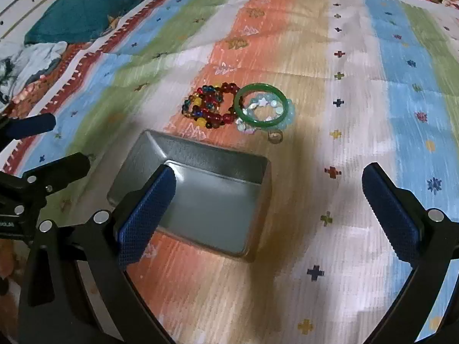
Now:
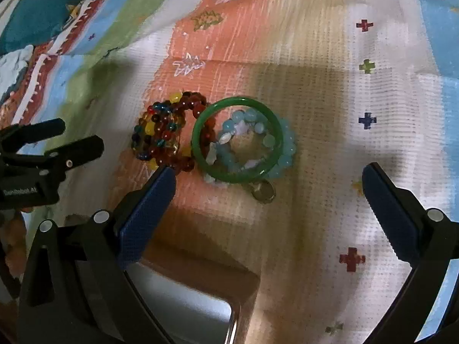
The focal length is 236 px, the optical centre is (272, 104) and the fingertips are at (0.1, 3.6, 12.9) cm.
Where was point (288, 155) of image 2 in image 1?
[290, 117]
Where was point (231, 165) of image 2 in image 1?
[255, 121]
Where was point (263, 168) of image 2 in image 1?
[275, 123]
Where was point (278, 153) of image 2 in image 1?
[285, 114]
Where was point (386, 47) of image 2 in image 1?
[352, 65]
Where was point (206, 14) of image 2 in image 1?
[237, 40]
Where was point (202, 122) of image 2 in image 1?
[238, 97]
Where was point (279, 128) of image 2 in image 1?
[286, 103]
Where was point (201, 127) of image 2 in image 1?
[239, 97]
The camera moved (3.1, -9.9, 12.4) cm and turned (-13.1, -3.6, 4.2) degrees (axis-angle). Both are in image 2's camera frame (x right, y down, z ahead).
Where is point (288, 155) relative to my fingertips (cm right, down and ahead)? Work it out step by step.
Match in image 1: (290, 117)
Lens distortion: small
Without the rotation = (290, 117) rotated by (13.1, 3.6, -4.2) degrees = (304, 61)
Shift in y = 61 - 155 = -94 px
Pixels from centre = 61 - 104 = -43 px
Depth = (focal length * move down - pixels from centre * move ahead) / shift = (236 * (-9.9) - (-43) * 12.4) / (-94) = (-2336.4 - (-533.2)) / (-94) = -1803.2 / (-94) = 19.2 cm
Right of the camera = (x - centre x) * depth / focal length = (288 - 272) * 19.2 / 236 = 1.3 cm
Down from the camera = (y - centre y) * depth / focal length = (155 - 104) * 19.2 / 236 = 4.1 cm
From the fingertips = (right, down, depth) - fingertips = (1.3, 4.1, 19.2) - (0.1, 3.6, 12.9) = (1.2, 0.5, 6.3) cm
Between the fingers? no
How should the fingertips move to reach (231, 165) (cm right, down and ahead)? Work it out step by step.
Match in image 1: (255, 121)
Lens distortion: small
Without the rotation = (255, 121) rotated by (13.1, 3.6, -4.2) degrees = (269, 67)
Shift in y = 67 - 165 = -98 px
Pixels from centre = 67 - 104 = -37 px
Depth = (focal length * move down - pixels from centre * move ahead) / shift = (236 * (-9.9) - (-37) * 12.4) / (-98) = (-2336.4 - (-458.8)) / (-98) = -1877.6 / (-98) = 19.2 cm
Right of the camera: about -3.5 cm
Down from the camera: about 5.2 cm
From the fingertips = (right, down, depth) - fingertips = (-3.5, 5.2, 19.2) - (0.1, 3.6, 12.9) = (-3.6, 1.6, 6.3) cm
Between the fingers? no
